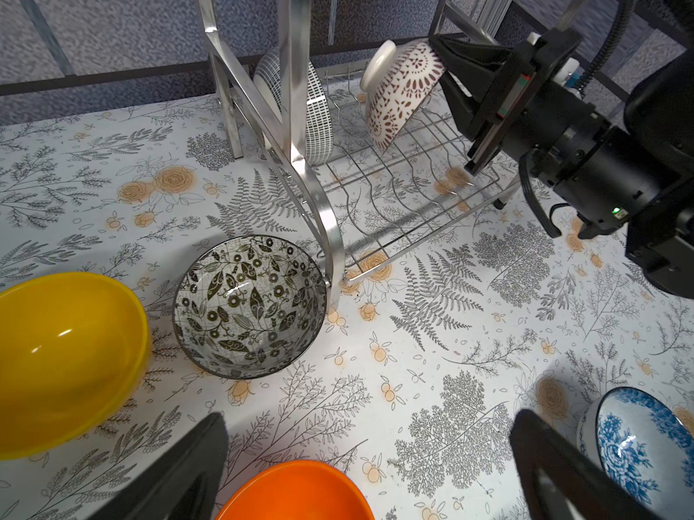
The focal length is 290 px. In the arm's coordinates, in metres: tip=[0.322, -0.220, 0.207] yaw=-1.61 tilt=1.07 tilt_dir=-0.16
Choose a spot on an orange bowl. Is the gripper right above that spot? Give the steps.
Orange bowl: at (297, 491)
Spot straight below the gripper: (317, 449)
Gap right in the picture ≈ -0.014 m
Gap up in the picture ≈ -0.026 m
Picture right, in the arm's axes = (cos(yaw), sin(yaw)) = (cos(-1.61), sin(-1.61)) = (-0.039, -0.999)
Picture up, in the arm's axes = (-sin(yaw), cos(yaw)) = (0.999, -0.039)
Move = gap right · picture right + gap up · picture up = -0.014 · (-0.039, -0.999) + (-0.026) · (0.999, -0.039) = (-0.025, 0.015) m
Target = tip + move = (0.322, -0.220) + (-0.025, 0.015) = (0.297, -0.205) m
Length of the move = √((-0.025)² + 0.015²) = 0.029 m
Lined up (within 0.02 m)? 0.029 ≥ 0.02, so no
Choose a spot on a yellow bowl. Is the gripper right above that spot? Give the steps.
Yellow bowl: at (44, 359)
Spot straight below the gripper: (317, 449)
Gap right in the picture ≈ -0.212 m
Gap up in the picture ≈ 0.052 m
Picture right, in the arm's axes = (cos(yaw), sin(yaw)) = (cos(-1.61), sin(-1.61)) = (-0.039, -0.999)
Picture up, in the arm's axes = (-sin(yaw), cos(yaw)) = (0.999, -0.039)
Move = gap right · picture right + gap up · picture up = -0.212 · (-0.039, -0.999) + 0.052 · (0.999, -0.039) = (0.060, 0.210) m
Target = tip + move = (0.322, -0.220) + (0.060, 0.210) = (0.382, -0.010) m
Length of the move = √(0.060² + 0.210²) = 0.218 m
Lined up (within 0.02 m)? 0.218 ≥ 0.02, so no
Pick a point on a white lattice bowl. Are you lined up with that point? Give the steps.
White lattice bowl: at (317, 116)
Spot straight below the gripper: (317, 449)
Gap right in the picture ≈ -0.033 m
Gap up in the picture ≈ 0.245 m
Picture right, in the arm's axes = (cos(yaw), sin(yaw)) = (cos(-1.61), sin(-1.61)) = (-0.039, -0.999)
Picture up, in the arm's axes = (-sin(yaw), cos(yaw)) = (0.999, -0.039)
Move = gap right · picture right + gap up · picture up = -0.033 · (-0.039, -0.999) + 0.245 · (0.999, -0.039) = (0.246, 0.023) m
Target = tip + move = (0.322, -0.220) + (0.246, 0.023) = (0.568, -0.197) m
Length of the move = √(0.246² + 0.023²) = 0.247 m
Lined up (within 0.02 m)? 0.247 ≥ 0.02, so no
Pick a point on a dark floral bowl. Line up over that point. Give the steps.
Dark floral bowl: at (248, 306)
Spot straight below the gripper: (317, 449)
Gap right in the picture ≈ -0.077 m
Gap up in the picture ≈ 0.109 m
Picture right, in the arm's axes = (cos(yaw), sin(yaw)) = (cos(-1.61), sin(-1.61)) = (-0.039, -0.999)
Picture up, in the arm's axes = (-sin(yaw), cos(yaw)) = (0.999, -0.039)
Move = gap right · picture right + gap up · picture up = -0.077 · (-0.039, -0.999) + 0.109 · (0.999, -0.039) = (0.112, 0.073) m
Target = tip + move = (0.322, -0.220) + (0.112, 0.073) = (0.434, -0.147) m
Length of the move = √(0.112² + 0.073²) = 0.134 m
Already lined up (within 0.02 m)? 0.134 ≥ 0.02, so no
